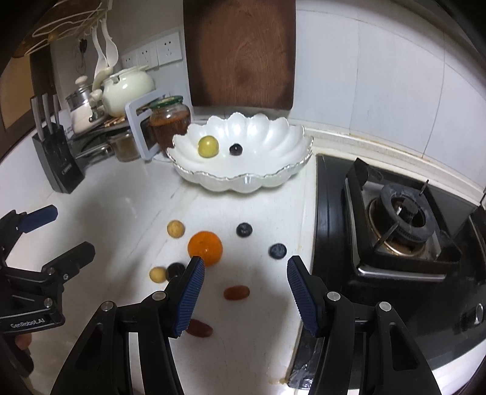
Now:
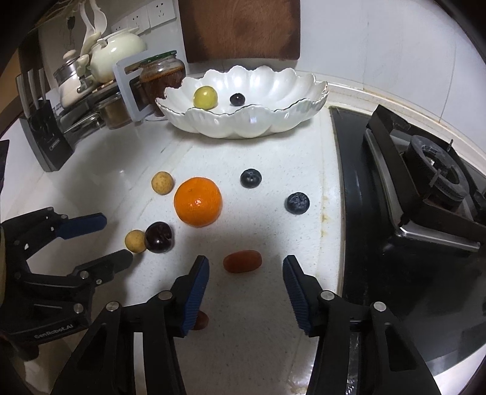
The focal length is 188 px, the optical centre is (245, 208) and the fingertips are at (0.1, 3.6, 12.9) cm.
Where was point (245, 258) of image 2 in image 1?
[238, 290]
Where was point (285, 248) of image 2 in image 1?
[267, 283]
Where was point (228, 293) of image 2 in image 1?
[227, 314]
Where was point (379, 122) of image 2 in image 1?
[354, 176]
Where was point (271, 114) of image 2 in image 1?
[262, 179]
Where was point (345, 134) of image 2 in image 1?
[325, 185]
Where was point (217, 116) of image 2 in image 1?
[219, 179]
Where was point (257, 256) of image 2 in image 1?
[247, 290]
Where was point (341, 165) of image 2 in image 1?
[317, 217]
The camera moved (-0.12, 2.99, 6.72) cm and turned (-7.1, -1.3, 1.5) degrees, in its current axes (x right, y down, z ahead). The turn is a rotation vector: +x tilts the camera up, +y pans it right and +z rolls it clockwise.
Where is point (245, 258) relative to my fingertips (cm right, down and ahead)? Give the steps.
Match in image 1: (238, 290)
Lens distortion: small
Without the rotation = (238, 290) rotated by (7.1, 1.3, -1.5) degrees = (244, 264)
Disparity in y = 264 - 258 = 6 px, too small to triangulate
Estimated depth ≈ 13.8 cm
Right of the camera = (x - centre x) × depth / focal length = (245 - 245) × 13.8 / 188 = 0.0 cm
Down from the camera = (y - centre y) × depth / focal length = (258 - 208) × 13.8 / 188 = 3.7 cm
From the fingertips = (right, down, depth) - fingertips = (0.0, 3.7, 13.8) - (0.1, 3.6, 12.9) = (-0.1, 0.1, 0.9) cm
Between the fingers? maybe
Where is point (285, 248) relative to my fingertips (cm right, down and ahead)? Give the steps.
Match in image 1: (267, 283)
Lens distortion: small
Without the rotation = (267, 283) rotated by (7.1, 1.3, -1.5) degrees = (272, 257)
Disparity in x = 272 - 285 = -13 px
Pixels from centre = 272 - 245 = 27 px
Depth = (focal length × move right - pixels from centre × move ahead) / disparity = (188 × (-0.12) - 27 × 6.72) / (-13) = (-22.56 - 181.44) / (-13) = -204 / (-13) = 15.7 cm
Right of the camera ≈ 3.5 cm
Down from the camera ≈ 3.4 cm
From the fingertips = (right, down, depth) - fingertips = (3.5, 3.4, 15.7) - (0.1, 3.6, 12.9) = (3.4, -0.2, 2.8) cm
Between the fingers? no
